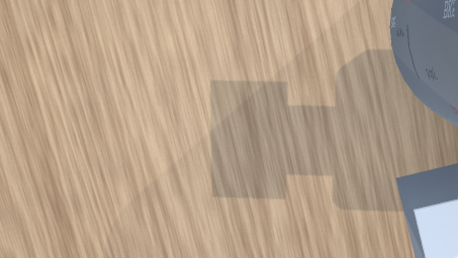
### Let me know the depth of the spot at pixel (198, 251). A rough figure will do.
approx. 19 cm

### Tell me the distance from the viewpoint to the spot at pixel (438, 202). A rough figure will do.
approx. 13 cm

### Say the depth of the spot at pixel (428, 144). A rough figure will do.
approx. 16 cm

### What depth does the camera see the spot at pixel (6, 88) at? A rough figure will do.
approx. 19 cm

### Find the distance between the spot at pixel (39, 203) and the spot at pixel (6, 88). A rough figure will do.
approx. 5 cm

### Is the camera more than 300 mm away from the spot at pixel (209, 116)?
no

